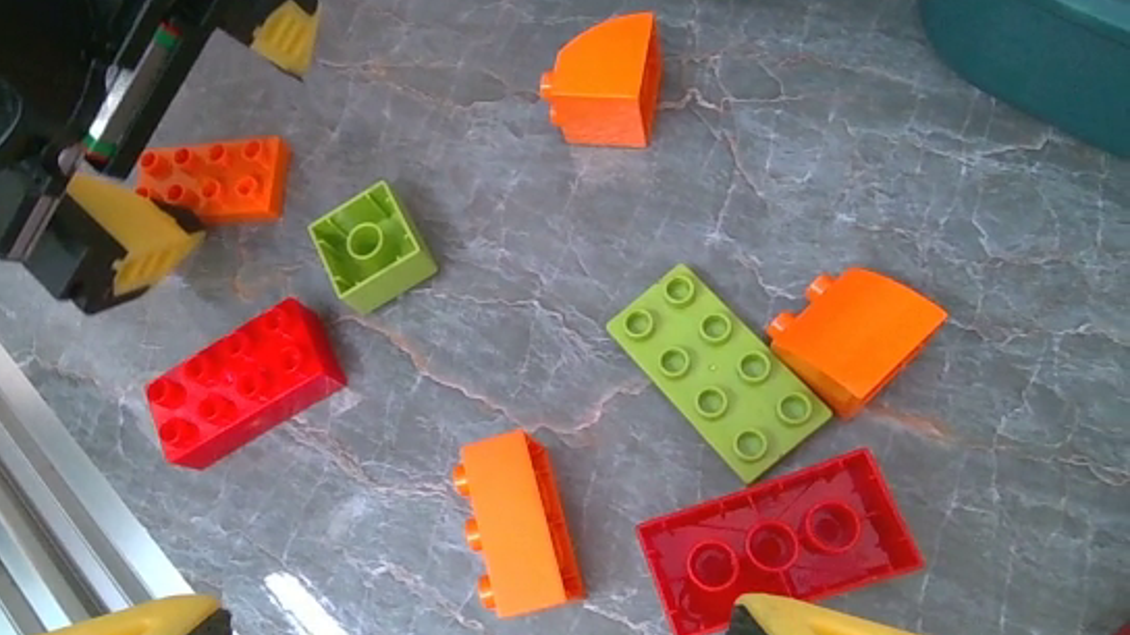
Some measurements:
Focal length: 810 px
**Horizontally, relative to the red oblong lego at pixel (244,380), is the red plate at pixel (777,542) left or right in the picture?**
right

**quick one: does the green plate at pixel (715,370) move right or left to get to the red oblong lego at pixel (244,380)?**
left

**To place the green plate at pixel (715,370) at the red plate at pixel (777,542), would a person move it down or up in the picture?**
down

